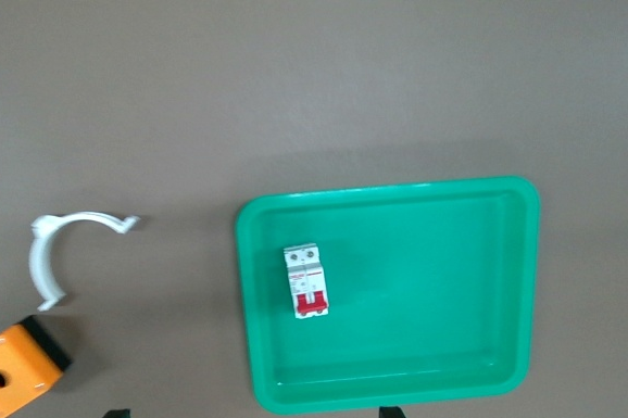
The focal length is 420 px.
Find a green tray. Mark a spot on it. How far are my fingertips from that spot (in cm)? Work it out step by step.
Where the fingertips would meet: pixel (255, 415), depth ≈ 16.4 cm
Green tray: pixel (390, 191), depth ≈ 45.1 cm
Forward = object depth - fingertip depth = 45.1 - 16.4 = 28.7 cm
Right of the fingertips ≈ 12.6 cm
Down from the fingertips ≈ -13.6 cm
Straight-line distance = sqrt(forward^2 + right^2 + down^2) = sqrt(28.7^2 + 12.6^2 + (-13.6)^2) = 34.2 cm
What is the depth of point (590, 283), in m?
0.510
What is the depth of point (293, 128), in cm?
45.5
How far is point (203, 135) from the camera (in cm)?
45.4
